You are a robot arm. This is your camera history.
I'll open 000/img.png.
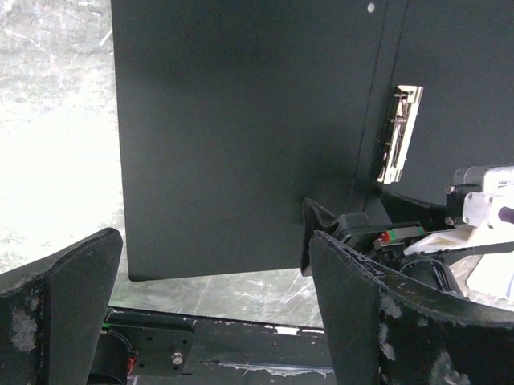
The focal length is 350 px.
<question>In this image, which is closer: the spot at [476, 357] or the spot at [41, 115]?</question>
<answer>the spot at [476, 357]</answer>
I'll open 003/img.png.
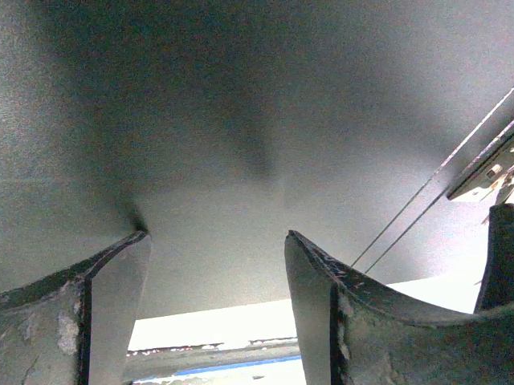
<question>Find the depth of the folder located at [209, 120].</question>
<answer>approx. 11.1 centimetres</answer>
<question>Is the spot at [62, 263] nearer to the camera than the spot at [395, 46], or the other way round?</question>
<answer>the spot at [395, 46]</answer>
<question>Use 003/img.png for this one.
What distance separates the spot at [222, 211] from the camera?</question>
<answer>approx. 15.0 centimetres</answer>
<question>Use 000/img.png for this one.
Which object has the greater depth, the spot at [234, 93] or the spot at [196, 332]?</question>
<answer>the spot at [196, 332]</answer>
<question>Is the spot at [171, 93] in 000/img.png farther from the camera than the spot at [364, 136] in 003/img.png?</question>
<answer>yes</answer>
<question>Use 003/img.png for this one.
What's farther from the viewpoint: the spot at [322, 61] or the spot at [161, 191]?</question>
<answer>the spot at [161, 191]</answer>
